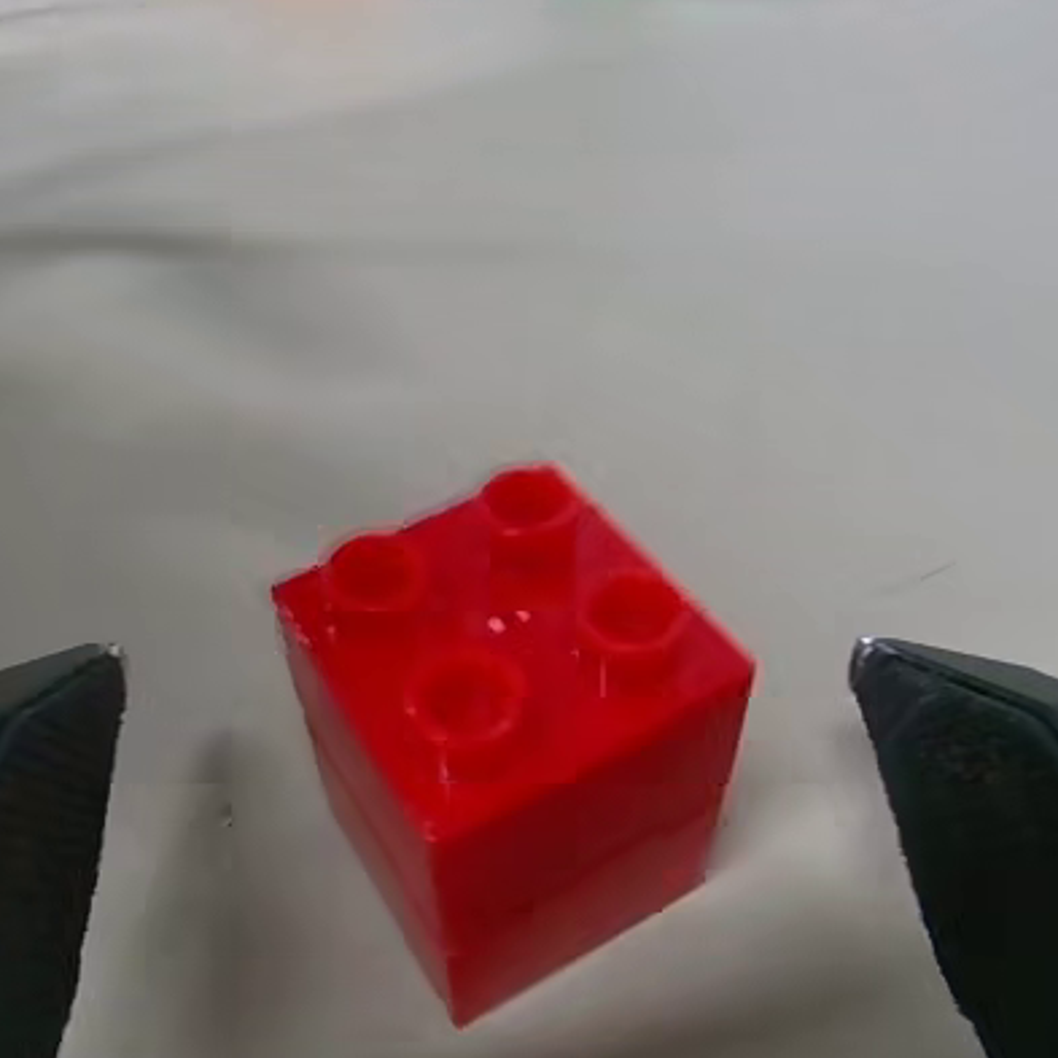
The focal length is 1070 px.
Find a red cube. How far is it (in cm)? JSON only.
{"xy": [512, 733], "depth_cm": 8.0}
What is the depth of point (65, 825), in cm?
8.5
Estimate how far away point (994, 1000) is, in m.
0.08
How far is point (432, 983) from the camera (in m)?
0.10
